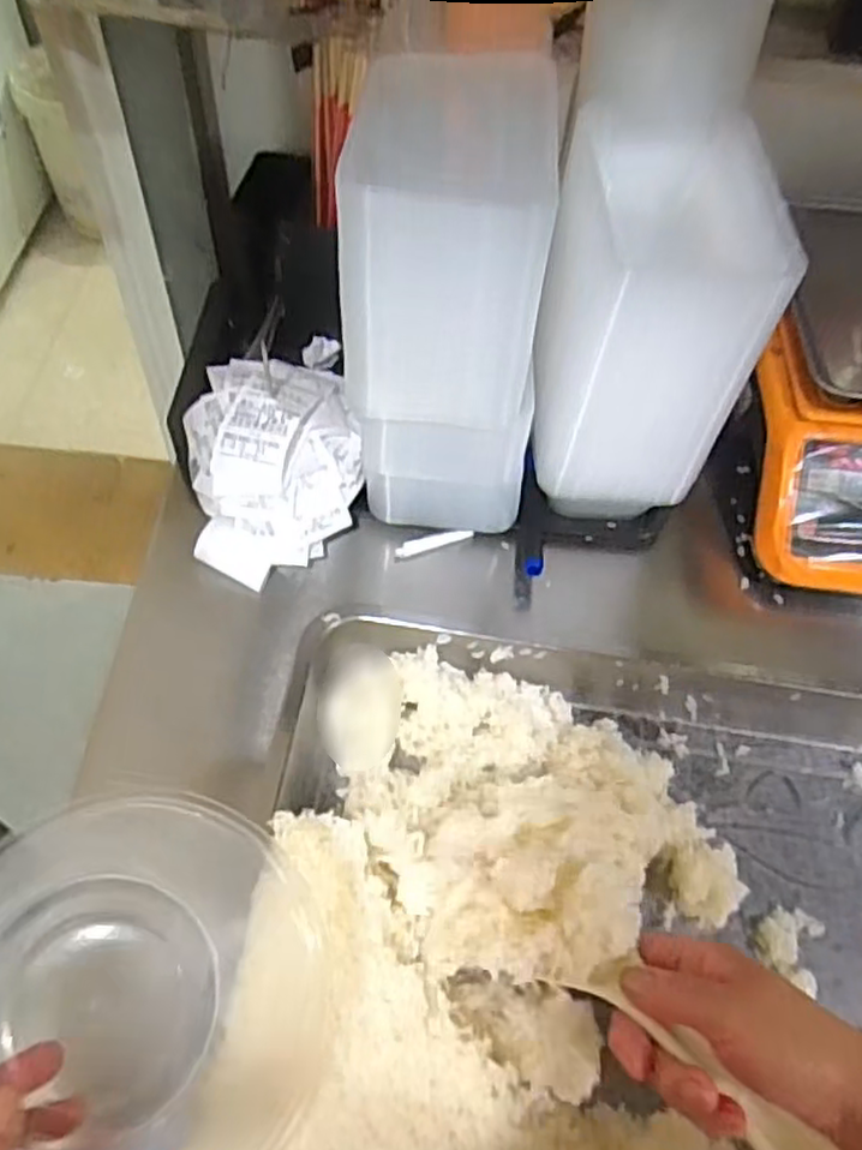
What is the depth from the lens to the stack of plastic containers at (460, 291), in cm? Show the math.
Edges: (444, 52), (444, 528)
Physical size across the line of sight ≈ 33.0 cm
Size in pixels = 528 − 52 = 476 px
Focal length ≈ 840 px
Distance = focal length × physical size / size in pixels = 840 × 33.0 / 476 = 58.2 cm
